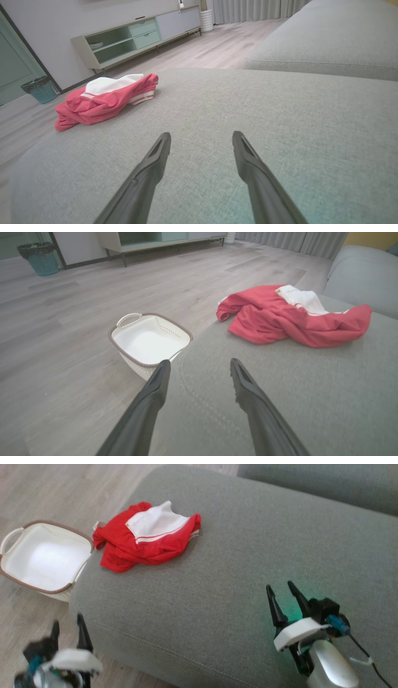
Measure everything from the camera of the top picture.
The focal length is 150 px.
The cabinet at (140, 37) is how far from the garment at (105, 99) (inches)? 83.9 inches
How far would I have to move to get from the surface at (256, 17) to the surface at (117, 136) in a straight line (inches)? 149.1 inches
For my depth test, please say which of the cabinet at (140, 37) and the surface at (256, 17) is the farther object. the surface at (256, 17)
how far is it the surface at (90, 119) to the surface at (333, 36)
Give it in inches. 26.2 inches
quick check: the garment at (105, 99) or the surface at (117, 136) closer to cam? the surface at (117, 136)
